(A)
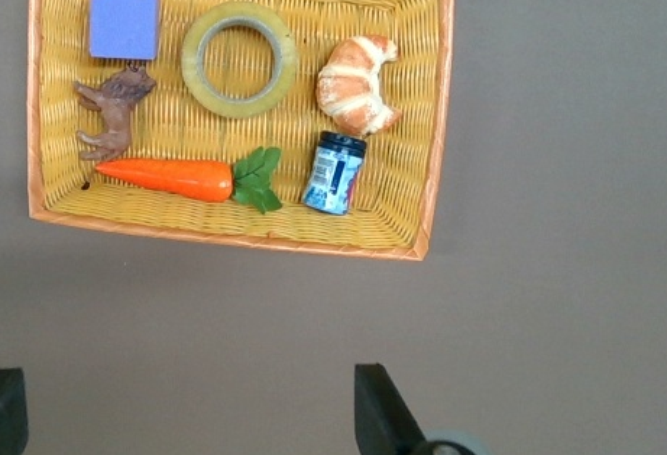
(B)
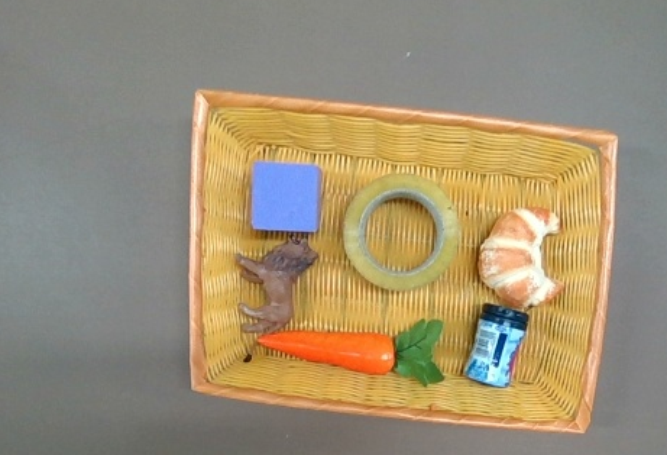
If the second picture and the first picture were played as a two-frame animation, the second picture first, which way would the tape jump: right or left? left
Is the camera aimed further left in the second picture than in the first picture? yes
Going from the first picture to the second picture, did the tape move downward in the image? yes
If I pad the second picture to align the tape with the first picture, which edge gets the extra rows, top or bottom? bottom
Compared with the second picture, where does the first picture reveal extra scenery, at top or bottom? bottom
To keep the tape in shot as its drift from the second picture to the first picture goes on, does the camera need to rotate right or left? left
